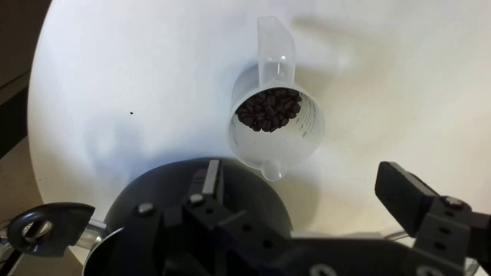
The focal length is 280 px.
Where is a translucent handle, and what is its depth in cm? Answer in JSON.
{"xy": [277, 53], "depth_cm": 28.5}
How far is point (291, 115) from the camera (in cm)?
29.6
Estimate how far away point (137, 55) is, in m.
0.28
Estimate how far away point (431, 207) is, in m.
0.11
